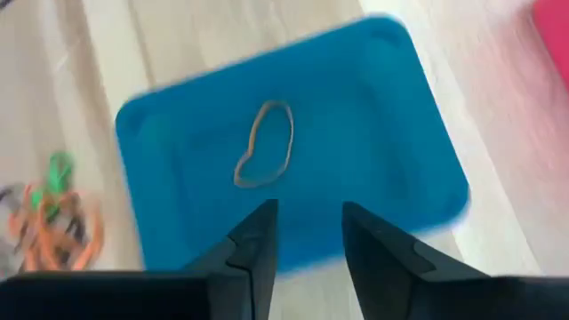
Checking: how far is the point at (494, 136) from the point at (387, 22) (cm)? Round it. ~13 centimeters.
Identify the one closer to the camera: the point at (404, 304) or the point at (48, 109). The point at (404, 304).
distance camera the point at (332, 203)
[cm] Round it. ~22 centimeters.
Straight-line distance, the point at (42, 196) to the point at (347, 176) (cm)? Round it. ~26 centimeters.
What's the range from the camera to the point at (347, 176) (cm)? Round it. ~22 centimeters.
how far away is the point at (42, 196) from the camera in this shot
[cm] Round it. ~25 centimeters.
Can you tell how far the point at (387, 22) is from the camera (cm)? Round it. ~17 centimeters.
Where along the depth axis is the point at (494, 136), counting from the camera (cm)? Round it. ~22 centimeters.
